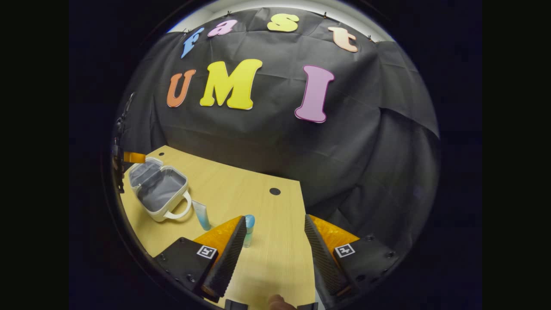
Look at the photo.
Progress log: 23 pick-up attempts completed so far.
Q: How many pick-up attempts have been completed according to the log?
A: 23 attempts
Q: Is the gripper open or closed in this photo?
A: Open
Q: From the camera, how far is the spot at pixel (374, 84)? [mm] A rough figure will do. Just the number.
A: 517
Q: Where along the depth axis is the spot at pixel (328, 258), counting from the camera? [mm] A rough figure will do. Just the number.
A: 68
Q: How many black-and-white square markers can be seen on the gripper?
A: Two
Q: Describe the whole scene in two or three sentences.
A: A gripper with orange and black fingers reaches over a light wooden table, where an open white case with a grey lining sits on the left near a teal item. Behind the table hangs a black cloth with colourful letters spelling "Fast UMI". The view is round, as if through a fisheye lens.
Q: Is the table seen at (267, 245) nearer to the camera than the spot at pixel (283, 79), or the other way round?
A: table seen at (267, 245)
